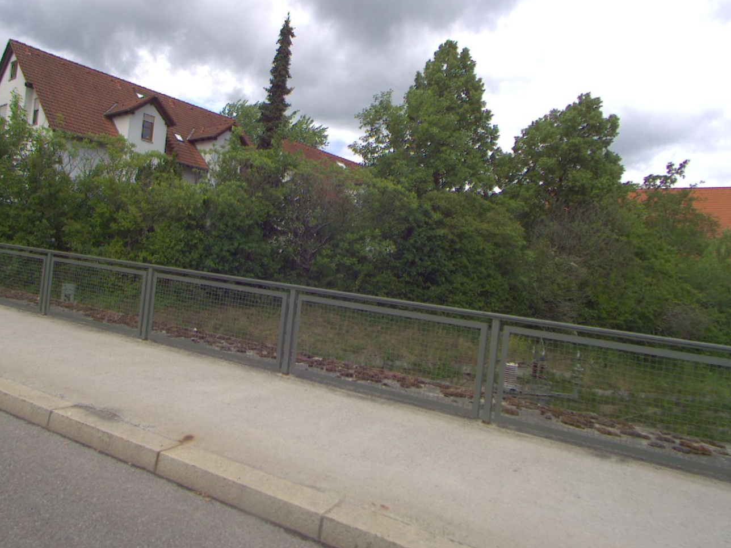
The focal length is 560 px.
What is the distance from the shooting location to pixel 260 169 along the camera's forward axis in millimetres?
24968

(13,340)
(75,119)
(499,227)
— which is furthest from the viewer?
(75,119)

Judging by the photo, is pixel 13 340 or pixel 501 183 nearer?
pixel 13 340

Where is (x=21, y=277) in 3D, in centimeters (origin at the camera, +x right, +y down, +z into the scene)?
(-1214, 10, 1855)

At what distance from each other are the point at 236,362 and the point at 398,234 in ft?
54.6

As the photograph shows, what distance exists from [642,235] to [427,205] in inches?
580

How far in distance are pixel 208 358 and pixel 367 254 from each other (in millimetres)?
15622

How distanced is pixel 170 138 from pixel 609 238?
24.9m

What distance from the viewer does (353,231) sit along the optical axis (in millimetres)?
23785

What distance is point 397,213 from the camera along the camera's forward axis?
2367 centimetres

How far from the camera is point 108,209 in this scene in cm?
1996

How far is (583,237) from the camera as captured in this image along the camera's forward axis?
87.2 ft

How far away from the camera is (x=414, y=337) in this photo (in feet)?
78.3

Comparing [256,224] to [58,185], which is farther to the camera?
[256,224]

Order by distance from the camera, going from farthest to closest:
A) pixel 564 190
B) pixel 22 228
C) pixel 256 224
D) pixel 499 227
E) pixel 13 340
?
pixel 564 190, pixel 499 227, pixel 256 224, pixel 22 228, pixel 13 340

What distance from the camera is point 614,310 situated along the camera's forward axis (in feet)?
89.6

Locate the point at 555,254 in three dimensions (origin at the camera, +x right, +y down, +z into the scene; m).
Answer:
(9.24, -0.89, 28.80)

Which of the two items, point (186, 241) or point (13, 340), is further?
point (186, 241)

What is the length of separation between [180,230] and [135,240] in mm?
1775

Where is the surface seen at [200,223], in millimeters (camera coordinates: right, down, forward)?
(-6197, -1819, 20354)

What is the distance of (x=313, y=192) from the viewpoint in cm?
2469

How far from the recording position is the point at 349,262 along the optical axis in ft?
74.5

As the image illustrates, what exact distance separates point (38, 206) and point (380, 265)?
13.4m
